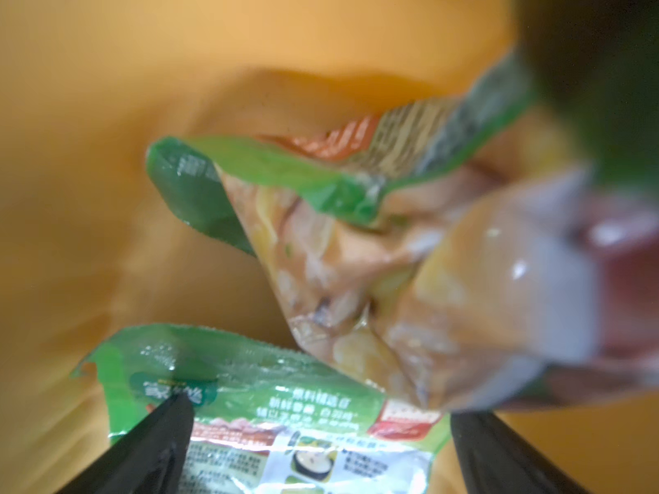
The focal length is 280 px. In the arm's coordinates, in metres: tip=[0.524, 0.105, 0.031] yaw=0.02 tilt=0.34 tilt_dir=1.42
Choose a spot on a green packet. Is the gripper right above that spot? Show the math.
Green packet: pixel (293, 429)
Where the gripper would land: (320, 405)
Offset right in the image ~ -0.010 m
Offset up in the image ~ -0.013 m
Image right, in the arm's axes = (cos(yaw), sin(yaw)) = (cos(0.02), sin(0.02)) = (1.000, 0.020)
Image up, in the arm's axes = (-sin(yaw), cos(yaw)) = (-0.020, 1.000)
Move = offset right * image right + offset up * image up = -0.010 * (1.000, 0.020) + (-0.013) * (-0.020, 1.000) = (-0.010, -0.013) m
Goal = tip + move = (0.524, 0.105) + (-0.010, -0.013) = (0.514, 0.092) m
Distance to move = sqrt((-0.010)**2 + (-0.013)**2) = 0.016 m
Lined up (within 0.02 m)? 0.016 < 0.02, so yes
